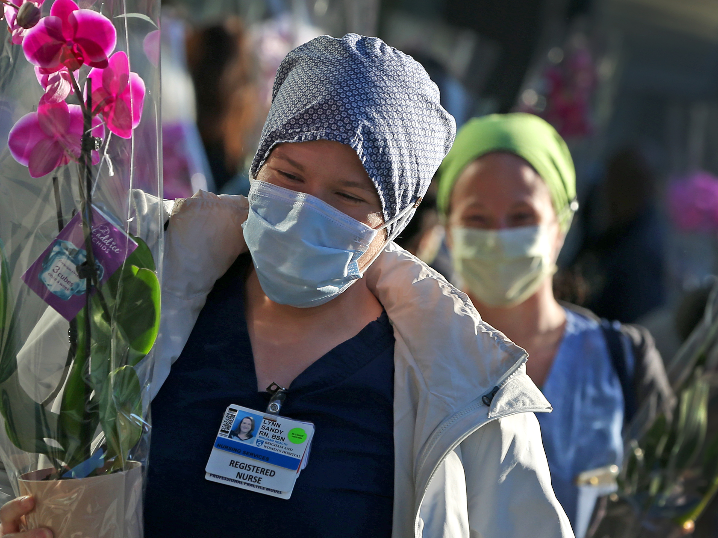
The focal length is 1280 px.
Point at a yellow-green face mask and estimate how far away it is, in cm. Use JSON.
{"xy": [502, 262], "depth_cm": 169.0}
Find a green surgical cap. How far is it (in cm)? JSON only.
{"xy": [521, 145], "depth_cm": 173.3}
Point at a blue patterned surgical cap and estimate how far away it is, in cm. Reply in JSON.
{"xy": [362, 115], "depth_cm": 115.4}
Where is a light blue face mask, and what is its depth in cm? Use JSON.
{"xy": [303, 246], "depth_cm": 117.6}
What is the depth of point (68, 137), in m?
1.023
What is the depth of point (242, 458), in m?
1.127
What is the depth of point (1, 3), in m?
1.023
